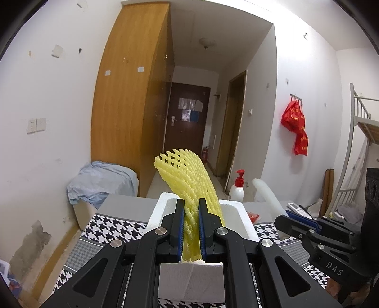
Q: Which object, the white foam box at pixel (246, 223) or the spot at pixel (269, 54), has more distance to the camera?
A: The spot at pixel (269, 54).
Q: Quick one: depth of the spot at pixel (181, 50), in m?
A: ~2.377 meters.
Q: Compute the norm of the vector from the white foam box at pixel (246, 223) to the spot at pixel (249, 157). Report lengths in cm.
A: ~165.1 centimeters.
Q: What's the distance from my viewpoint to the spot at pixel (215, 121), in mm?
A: ~3539 millimeters.
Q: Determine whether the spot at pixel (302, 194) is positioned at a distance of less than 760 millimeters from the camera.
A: Nope.
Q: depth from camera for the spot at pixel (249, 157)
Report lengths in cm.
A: ~174.5 centimeters.
